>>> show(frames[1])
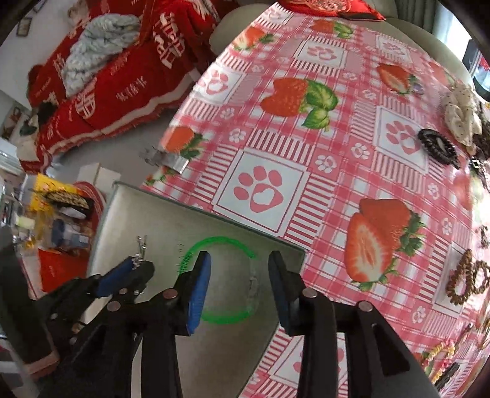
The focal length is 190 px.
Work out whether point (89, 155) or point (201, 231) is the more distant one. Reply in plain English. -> Of the pair point (89, 155) and point (201, 231), the one farther out is point (89, 155).
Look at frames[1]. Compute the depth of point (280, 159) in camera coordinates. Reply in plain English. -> Measured from the camera, point (280, 159) is 0.181 m away.
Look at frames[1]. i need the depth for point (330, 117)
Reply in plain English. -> The camera depth at point (330, 117) is 0.180 m.
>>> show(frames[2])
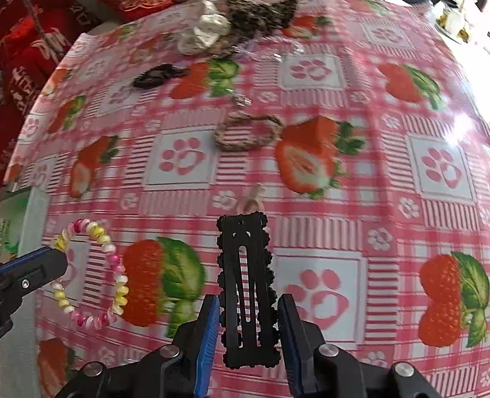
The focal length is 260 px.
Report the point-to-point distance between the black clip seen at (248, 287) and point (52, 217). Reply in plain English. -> The black clip seen at (248, 287) and point (52, 217) sit about 0.277 m from each other.
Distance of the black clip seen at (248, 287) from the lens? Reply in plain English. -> Measured from the camera, the black clip seen at (248, 287) is 0.126 m away.
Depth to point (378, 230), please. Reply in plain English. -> The camera sees point (378, 230) at a depth of 0.180 m.
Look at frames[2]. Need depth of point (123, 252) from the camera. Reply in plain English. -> Along the camera's viewing axis, point (123, 252) is 0.214 m out.
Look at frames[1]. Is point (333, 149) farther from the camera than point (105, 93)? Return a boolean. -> False
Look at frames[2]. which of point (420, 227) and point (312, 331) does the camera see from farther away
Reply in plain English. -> Of the two, point (420, 227) and point (312, 331), the farther is point (420, 227).
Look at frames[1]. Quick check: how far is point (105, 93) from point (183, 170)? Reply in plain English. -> The direct distance between point (105, 93) and point (183, 170) works out to 1.016 m.
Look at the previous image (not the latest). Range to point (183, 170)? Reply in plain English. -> From the look of it, point (183, 170) is 0.211 m from the camera.
